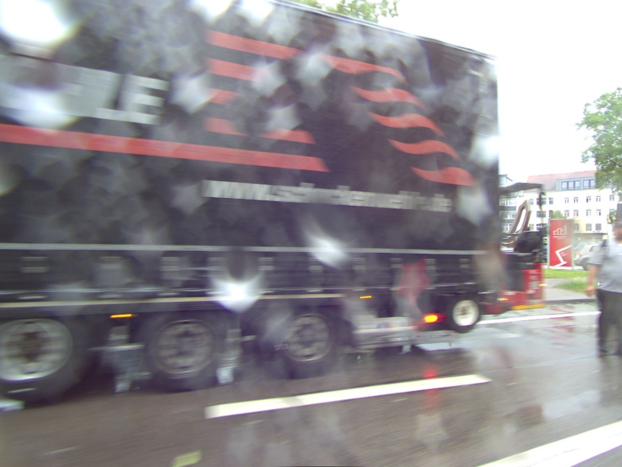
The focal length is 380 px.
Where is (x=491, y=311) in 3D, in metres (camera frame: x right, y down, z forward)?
(2.68, 1.11, 5.59)

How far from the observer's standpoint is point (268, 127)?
403cm

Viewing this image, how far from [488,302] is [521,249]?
85 cm

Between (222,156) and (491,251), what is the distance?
3769 mm

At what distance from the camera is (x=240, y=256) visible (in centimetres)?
400

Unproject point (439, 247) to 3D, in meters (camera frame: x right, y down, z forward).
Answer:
(1.64, 0.17, 4.82)

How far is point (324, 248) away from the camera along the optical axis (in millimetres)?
4353

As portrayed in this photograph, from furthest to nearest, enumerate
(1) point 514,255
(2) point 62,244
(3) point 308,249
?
(1) point 514,255 > (3) point 308,249 > (2) point 62,244

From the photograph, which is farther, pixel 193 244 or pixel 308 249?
pixel 308 249

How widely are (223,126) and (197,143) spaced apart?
0.31m

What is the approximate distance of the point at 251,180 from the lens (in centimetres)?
406

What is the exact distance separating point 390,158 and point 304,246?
1.48m

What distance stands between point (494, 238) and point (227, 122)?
3.79 m

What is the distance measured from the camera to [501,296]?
5654 mm

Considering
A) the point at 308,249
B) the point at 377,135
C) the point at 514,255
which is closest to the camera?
the point at 308,249

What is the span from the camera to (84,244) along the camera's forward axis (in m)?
3.57

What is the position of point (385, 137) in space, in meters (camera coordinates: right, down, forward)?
(0.89, -1.10, 4.56)

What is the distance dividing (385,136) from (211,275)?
250 centimetres

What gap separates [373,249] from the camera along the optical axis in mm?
4574

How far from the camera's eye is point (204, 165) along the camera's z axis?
3903 mm

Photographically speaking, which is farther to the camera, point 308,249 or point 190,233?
point 308,249

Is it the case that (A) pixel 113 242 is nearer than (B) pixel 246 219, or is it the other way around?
(A) pixel 113 242

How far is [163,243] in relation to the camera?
376 centimetres
